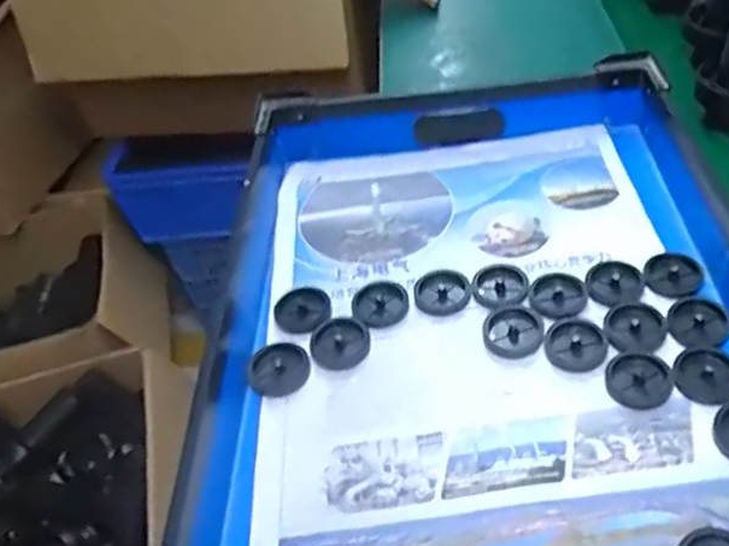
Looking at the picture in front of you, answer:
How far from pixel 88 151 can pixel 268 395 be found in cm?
106.4

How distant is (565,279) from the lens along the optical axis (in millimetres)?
619

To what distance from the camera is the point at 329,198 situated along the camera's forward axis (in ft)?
2.51

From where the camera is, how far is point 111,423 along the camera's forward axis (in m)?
1.18

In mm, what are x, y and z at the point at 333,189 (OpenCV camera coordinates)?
(-32, -94, 775)

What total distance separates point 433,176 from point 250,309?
0.878 feet

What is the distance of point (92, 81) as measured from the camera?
49.90 inches

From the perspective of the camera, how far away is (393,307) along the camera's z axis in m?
0.64

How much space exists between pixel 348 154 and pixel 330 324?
25.8 cm

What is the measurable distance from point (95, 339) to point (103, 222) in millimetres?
289

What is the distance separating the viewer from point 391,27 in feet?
3.44

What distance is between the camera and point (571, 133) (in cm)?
77.2

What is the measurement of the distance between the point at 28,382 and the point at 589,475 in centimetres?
103.7

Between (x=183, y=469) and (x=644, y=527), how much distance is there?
0.32m

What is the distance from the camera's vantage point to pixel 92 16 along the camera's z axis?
1170 mm

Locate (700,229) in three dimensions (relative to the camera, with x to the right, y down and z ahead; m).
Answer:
(0.318, -0.041, 0.604)

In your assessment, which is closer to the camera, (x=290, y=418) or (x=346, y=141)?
(x=290, y=418)

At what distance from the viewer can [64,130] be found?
1.42 meters

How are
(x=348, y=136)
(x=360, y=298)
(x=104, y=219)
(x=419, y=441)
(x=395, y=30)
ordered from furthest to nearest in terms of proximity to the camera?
(x=104, y=219)
(x=395, y=30)
(x=348, y=136)
(x=360, y=298)
(x=419, y=441)

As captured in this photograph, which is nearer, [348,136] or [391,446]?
[391,446]

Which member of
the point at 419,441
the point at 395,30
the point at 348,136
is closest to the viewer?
the point at 419,441

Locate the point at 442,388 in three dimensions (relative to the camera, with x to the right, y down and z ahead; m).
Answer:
(0.068, 0.098, 0.564)
